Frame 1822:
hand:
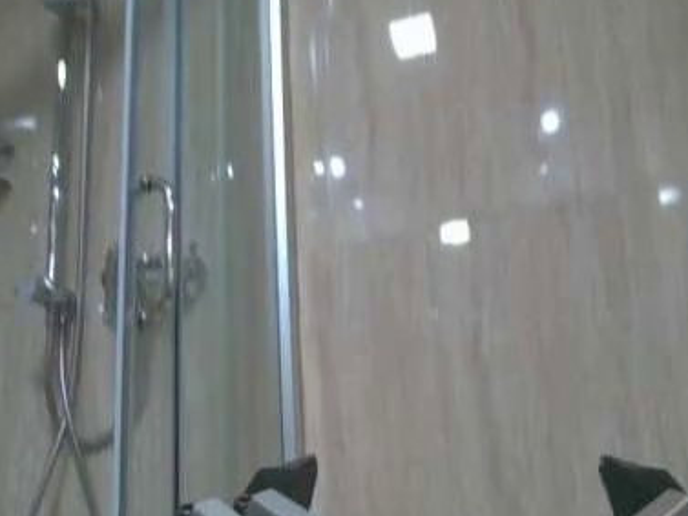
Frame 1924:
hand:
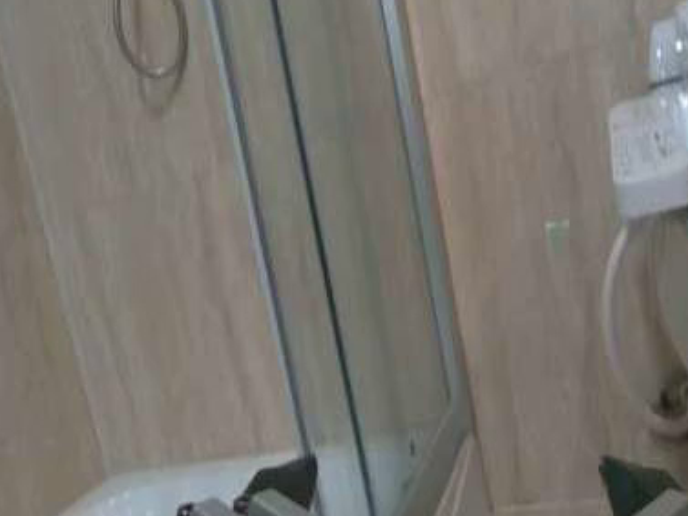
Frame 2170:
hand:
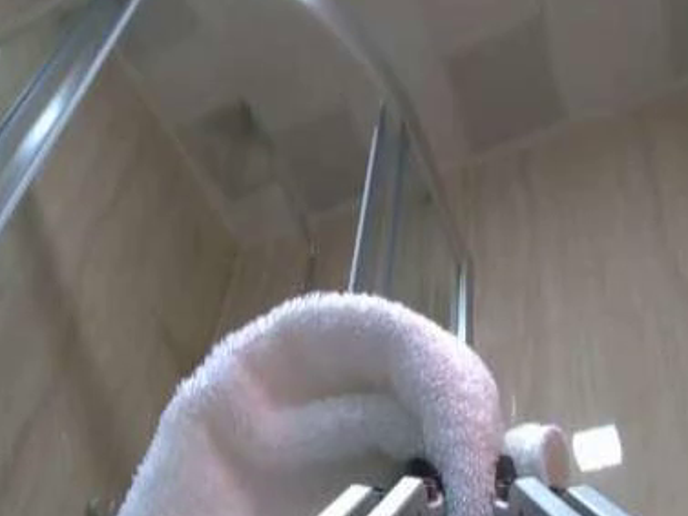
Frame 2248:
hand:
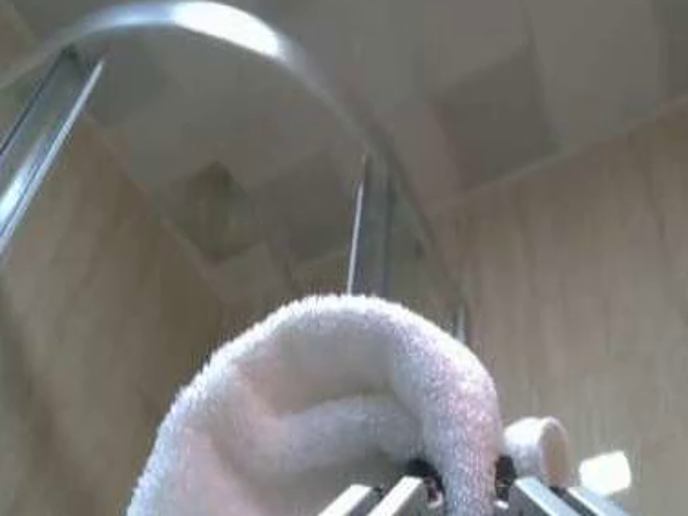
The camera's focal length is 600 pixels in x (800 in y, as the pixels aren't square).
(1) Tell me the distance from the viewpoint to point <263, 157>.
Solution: about 167.1 centimeters
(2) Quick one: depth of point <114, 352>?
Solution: about 158.7 centimeters
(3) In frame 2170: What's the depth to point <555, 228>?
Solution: about 145.1 centimeters
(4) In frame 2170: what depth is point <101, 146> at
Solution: about 166.1 centimeters
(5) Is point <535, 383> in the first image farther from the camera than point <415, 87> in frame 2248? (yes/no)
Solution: no
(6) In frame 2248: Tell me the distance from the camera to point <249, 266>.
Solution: about 186.3 centimeters
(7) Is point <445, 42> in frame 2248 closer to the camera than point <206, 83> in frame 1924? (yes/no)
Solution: no
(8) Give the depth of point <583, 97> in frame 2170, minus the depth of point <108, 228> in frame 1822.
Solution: 29.1 centimeters
